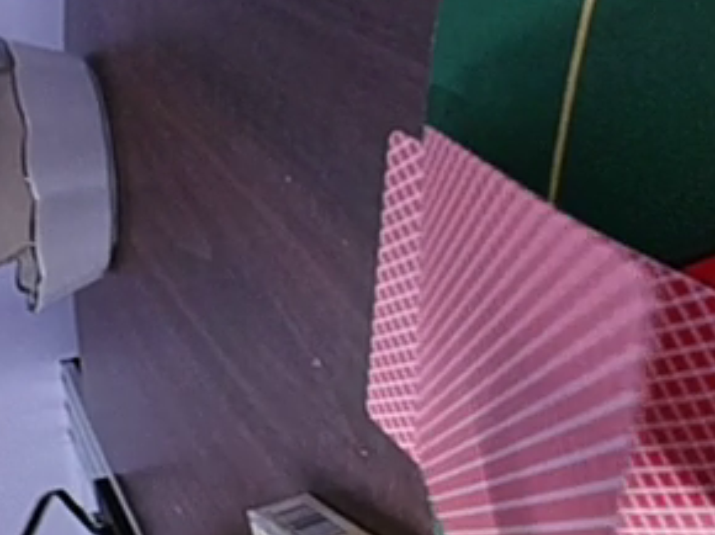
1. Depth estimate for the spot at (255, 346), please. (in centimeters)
That's 26.4 cm.
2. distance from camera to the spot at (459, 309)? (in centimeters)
11.7 cm.
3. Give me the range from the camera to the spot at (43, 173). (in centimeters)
About 35.9 cm.
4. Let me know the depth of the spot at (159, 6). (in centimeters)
The camera is 29.8 cm from the spot at (159, 6).
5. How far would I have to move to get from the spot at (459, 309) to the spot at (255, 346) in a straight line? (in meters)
That's roughly 0.155 m.
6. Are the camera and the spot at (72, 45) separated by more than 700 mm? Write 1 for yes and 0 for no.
0
